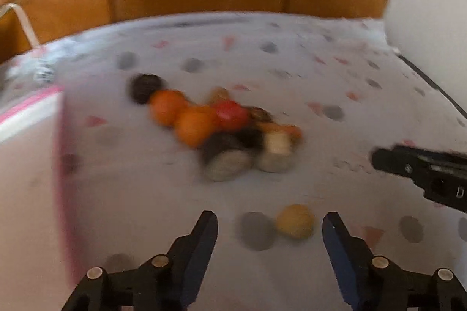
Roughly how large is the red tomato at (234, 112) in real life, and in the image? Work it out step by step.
Real size ≈ 2.4 cm
Edge pixels: (219, 119), (246, 108)
Apparent size = √((246 − 219)² + (119 − 108)²) = 29 px
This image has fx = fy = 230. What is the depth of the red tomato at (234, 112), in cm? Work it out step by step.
Depth = focal length × real size / apparent size = 230 × 2.4 / 29 = 19.0 cm
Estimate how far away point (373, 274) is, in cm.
6.6
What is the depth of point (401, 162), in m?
0.160
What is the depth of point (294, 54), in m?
0.375
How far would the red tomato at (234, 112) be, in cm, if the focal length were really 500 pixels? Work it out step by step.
Depth = focal length × real size / apparent size = 500 × 2.4 / 29 = 41.4 cm
